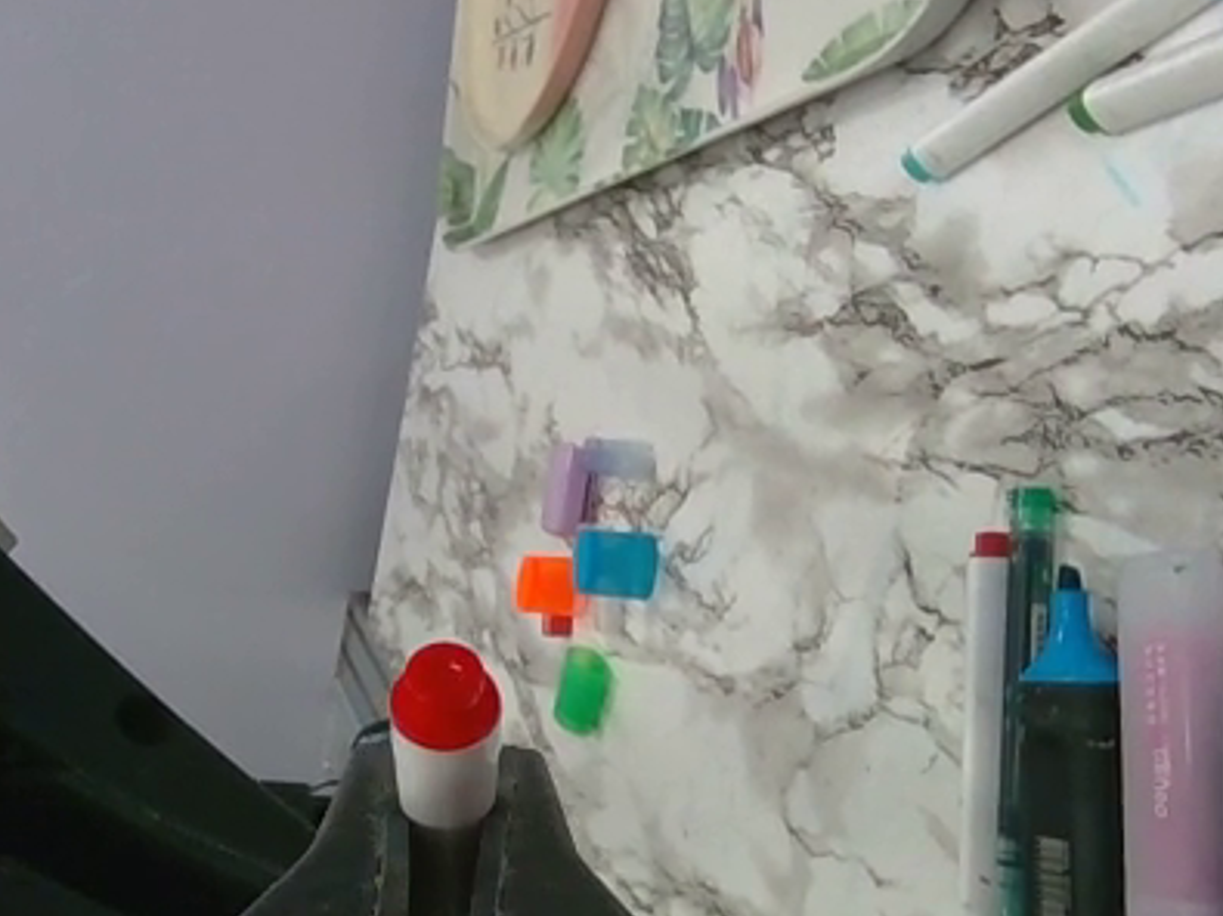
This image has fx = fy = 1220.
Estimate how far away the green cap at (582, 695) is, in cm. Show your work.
Real size: about 3.6 cm
Edges: (573, 733), (594, 652)
Size in the image = sqrt((594 - 573)^2 + (733 - 652)^2) = 84 px
Depth = focal length * real size / size in the image = 1220 * 3.6 / 84 = 52.3 cm
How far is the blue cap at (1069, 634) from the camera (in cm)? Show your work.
Real size: about 2.7 cm
Edges: (1069, 567), (1069, 682)
Size in the image = 682 - 567 = 115 px
Depth = focal length * real size / size in the image = 1220 * 2.7 / 115 = 28.6 cm
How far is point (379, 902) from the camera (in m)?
0.10
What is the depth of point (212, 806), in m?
0.18
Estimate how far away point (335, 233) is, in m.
0.80
